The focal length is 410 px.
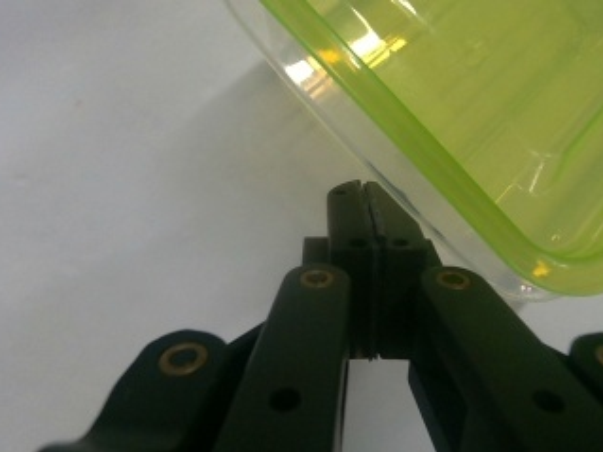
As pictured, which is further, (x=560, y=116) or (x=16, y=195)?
(x=560, y=116)

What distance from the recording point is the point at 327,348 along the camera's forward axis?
2.40 inches

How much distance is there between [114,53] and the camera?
12.1 centimetres

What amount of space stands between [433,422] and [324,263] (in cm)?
3.5

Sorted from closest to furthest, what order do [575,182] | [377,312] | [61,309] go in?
1. [377,312]
2. [61,309]
3. [575,182]

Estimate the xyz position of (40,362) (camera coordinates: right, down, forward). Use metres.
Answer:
(-0.064, 0.034, 0.106)

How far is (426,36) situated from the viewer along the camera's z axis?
0.432 feet

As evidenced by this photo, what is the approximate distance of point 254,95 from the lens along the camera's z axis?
4.94 inches

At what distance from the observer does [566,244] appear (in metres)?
0.132

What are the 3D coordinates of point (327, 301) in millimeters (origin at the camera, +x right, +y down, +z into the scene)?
(5, 13, 71)

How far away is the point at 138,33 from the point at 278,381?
0.366 ft

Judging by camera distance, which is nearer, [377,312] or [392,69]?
[377,312]

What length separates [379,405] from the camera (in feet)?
0.382

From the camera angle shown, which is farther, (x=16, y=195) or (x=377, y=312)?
(x=16, y=195)

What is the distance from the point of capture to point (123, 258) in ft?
0.370

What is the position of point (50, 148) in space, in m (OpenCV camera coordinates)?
(-0.067, -0.021, 0.115)

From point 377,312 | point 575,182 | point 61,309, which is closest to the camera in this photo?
point 377,312

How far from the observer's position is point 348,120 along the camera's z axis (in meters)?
0.120

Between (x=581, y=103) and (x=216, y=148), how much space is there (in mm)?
134

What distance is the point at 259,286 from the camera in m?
0.117

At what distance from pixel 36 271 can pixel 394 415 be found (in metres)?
0.104

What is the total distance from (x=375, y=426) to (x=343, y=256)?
6.2cm

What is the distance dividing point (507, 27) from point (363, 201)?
0.311 feet
